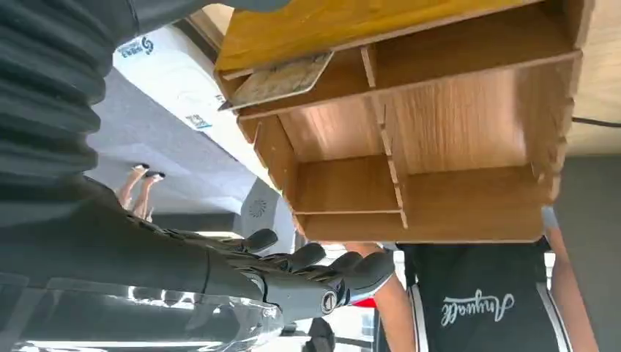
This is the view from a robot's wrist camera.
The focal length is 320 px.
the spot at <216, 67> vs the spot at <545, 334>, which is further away the spot at <545, 334>
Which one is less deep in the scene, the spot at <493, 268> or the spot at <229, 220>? the spot at <493, 268>
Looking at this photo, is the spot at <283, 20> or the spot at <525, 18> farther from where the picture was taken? the spot at <283, 20>
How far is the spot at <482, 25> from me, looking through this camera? roughly 7.3 inches
